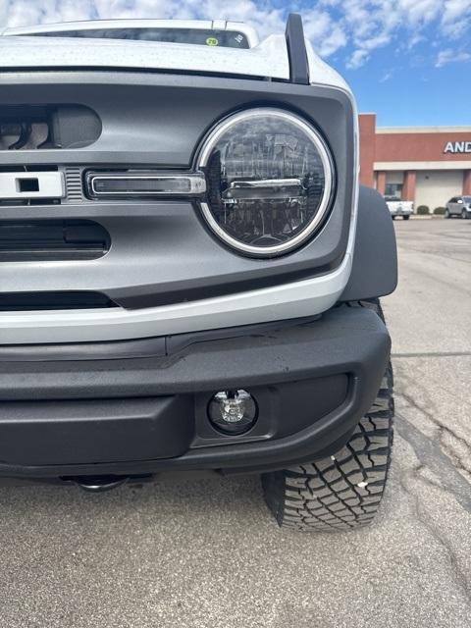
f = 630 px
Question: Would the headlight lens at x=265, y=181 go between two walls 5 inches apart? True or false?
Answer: False

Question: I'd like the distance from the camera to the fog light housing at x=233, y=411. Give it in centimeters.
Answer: 118.0

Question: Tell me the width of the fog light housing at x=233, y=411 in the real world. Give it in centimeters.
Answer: 9.0

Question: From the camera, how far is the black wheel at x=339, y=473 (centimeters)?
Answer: 144.7

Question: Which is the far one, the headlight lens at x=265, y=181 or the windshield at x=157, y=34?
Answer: windshield

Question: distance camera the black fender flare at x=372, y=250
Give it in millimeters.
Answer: 1312

